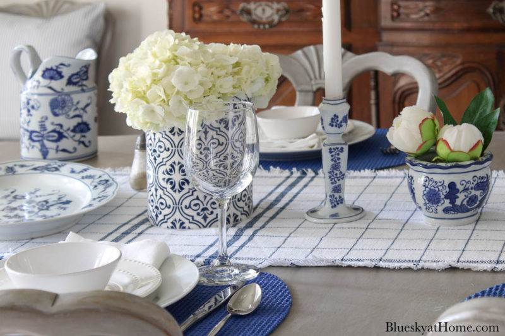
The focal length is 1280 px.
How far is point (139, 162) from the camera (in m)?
2.077
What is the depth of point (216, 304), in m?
1.589
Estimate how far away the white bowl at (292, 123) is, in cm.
222.5
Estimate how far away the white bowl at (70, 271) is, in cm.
150.2
